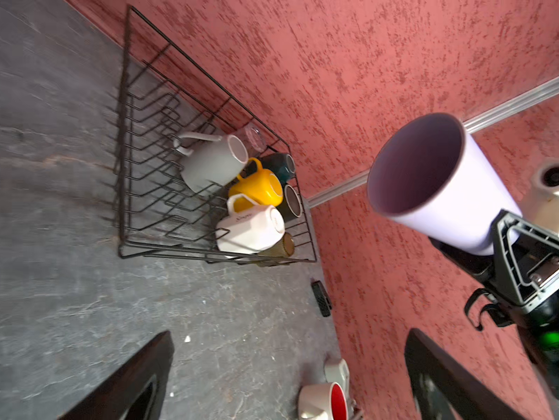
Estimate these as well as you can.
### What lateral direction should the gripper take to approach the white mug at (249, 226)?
left

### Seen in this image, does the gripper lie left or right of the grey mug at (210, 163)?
right

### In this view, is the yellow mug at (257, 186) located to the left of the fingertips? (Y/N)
Y

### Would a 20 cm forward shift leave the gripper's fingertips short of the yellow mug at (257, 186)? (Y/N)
Y

